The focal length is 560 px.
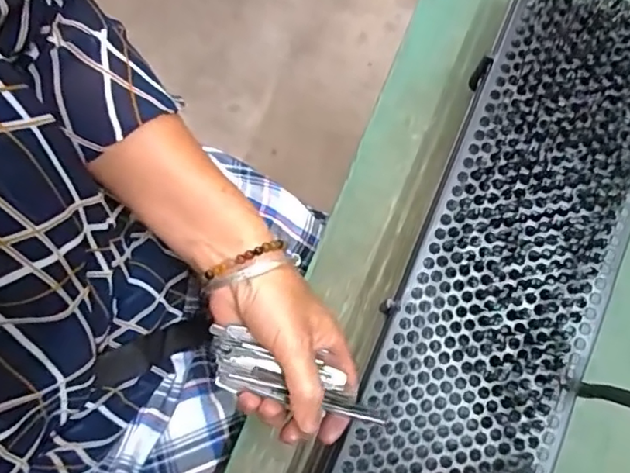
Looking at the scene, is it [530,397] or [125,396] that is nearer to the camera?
[530,397]

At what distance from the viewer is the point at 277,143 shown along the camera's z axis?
1.159m

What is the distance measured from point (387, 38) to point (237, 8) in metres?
0.342

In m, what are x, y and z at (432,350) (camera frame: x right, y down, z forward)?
(0.084, 0.081, 0.397)

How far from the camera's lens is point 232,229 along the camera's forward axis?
355 mm

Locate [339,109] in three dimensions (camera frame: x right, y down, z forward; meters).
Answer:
(0.051, -0.258, 1.140)

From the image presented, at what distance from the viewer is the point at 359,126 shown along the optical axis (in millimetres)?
1123

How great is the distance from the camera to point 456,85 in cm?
50.0

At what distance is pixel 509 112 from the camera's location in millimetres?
420

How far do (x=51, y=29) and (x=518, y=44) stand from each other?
0.329 m

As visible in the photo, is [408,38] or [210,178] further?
[408,38]

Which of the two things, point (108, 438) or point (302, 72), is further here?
point (302, 72)

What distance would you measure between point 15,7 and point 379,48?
38.56 inches

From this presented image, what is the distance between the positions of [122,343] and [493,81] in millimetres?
346

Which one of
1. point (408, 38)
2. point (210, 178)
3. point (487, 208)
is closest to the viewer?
point (210, 178)

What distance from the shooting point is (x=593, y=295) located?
0.399 meters

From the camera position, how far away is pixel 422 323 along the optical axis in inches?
15.78

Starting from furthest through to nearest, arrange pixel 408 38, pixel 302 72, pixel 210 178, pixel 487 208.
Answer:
pixel 302 72
pixel 408 38
pixel 487 208
pixel 210 178

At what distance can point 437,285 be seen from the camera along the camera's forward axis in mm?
405

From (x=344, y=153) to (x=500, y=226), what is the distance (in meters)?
0.739

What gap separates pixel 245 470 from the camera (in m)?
0.454

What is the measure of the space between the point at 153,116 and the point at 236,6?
0.984m

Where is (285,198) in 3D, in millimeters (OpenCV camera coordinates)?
(-28, -37, 550)
